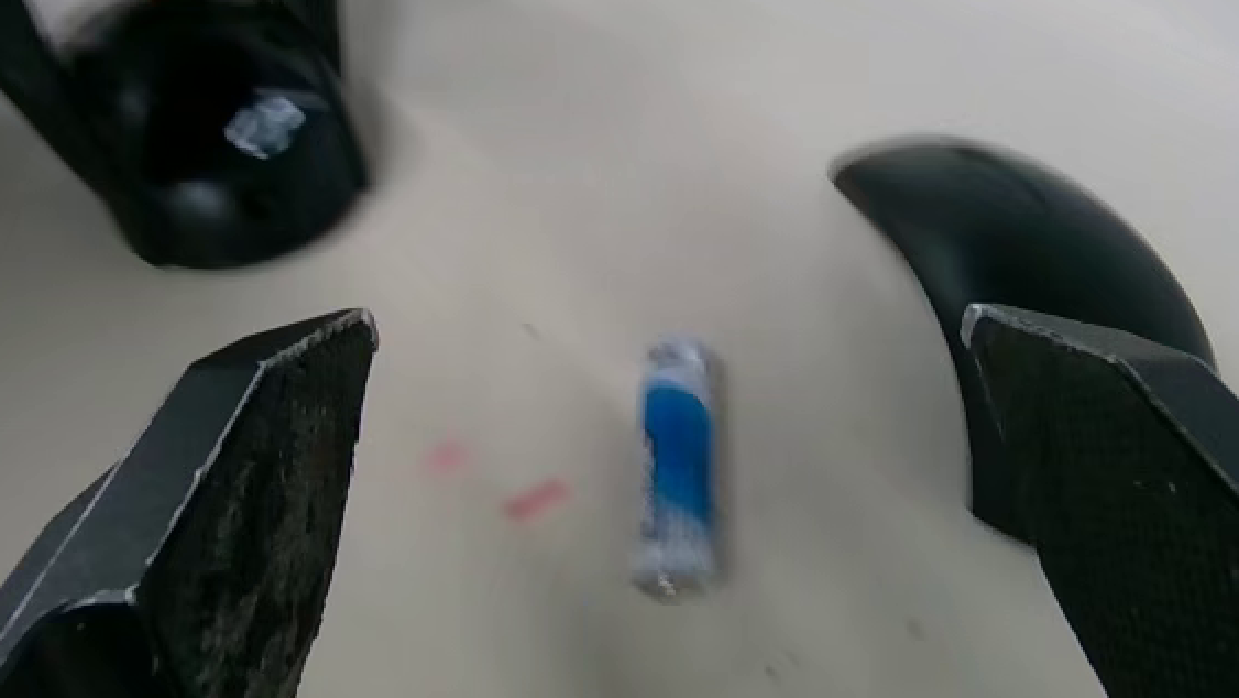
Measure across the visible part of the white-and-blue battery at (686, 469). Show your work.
Actual span ≈ 1.1 cm
Endpoints: (648, 469), (711, 469)
Span in pixels = 711 − 648 = 63 px
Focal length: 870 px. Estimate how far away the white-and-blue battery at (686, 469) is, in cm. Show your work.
Distance from the camera = focal length × actual span / span in pixels = 870 × 1.1 / 63 = 15.2 cm
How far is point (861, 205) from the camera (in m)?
0.196
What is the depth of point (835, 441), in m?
0.156
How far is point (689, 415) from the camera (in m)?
0.157
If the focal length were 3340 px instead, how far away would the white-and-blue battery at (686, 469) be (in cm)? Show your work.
Distance from the camera = focal length × actual span / span in pixels = 3340 × 1.1 / 63 = 58.3 cm
